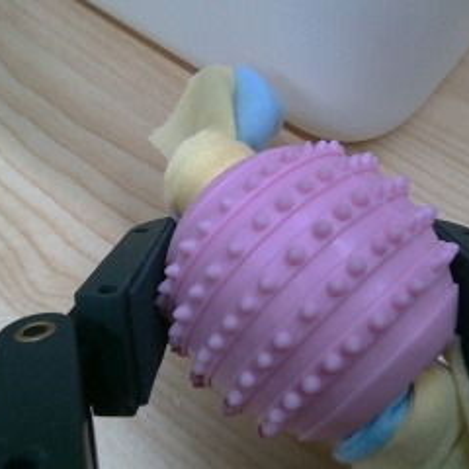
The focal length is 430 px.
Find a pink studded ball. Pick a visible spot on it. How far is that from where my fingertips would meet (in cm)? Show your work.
Where the fingertips would meet: pixel (298, 267), depth ≈ 11.2 cm
Pink studded ball: pixel (309, 290), depth ≈ 6.2 cm
Ahead = object depth − fingertip depth = 6.2 − 11.2 = -5.0 cm
Right of the fingertips ≈ -0.2 cm
Down from the fingertips ≈ 0.0 cm
Total distance = √(ahead² + right² + down²) = √((-5.0)² + (-0.2)² + 0.0²) = 5.0 cm
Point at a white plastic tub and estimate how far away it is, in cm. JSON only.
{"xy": [352, 57], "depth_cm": 12.2}
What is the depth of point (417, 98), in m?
0.154
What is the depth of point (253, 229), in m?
0.068
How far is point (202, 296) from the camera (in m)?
0.069
